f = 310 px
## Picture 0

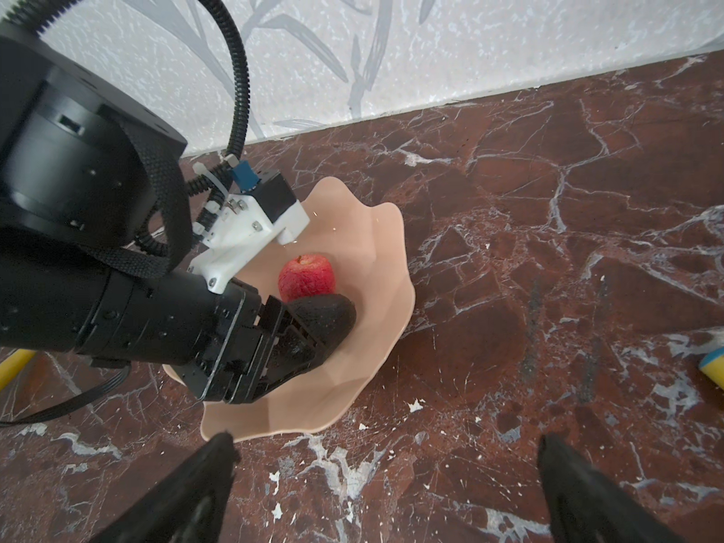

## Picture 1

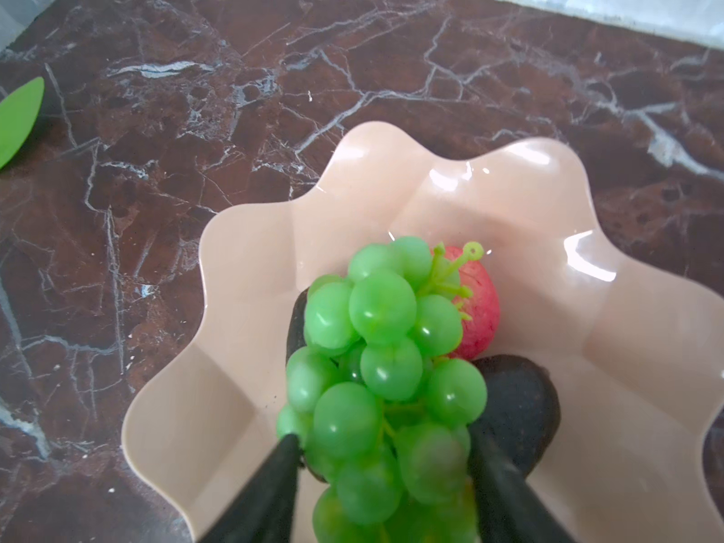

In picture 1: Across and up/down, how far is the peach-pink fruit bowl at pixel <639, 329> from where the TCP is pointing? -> right 119 mm; up 4 mm
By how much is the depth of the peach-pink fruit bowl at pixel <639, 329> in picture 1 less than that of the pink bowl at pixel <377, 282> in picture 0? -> 173 mm
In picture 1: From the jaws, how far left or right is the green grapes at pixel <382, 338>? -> right 1 mm
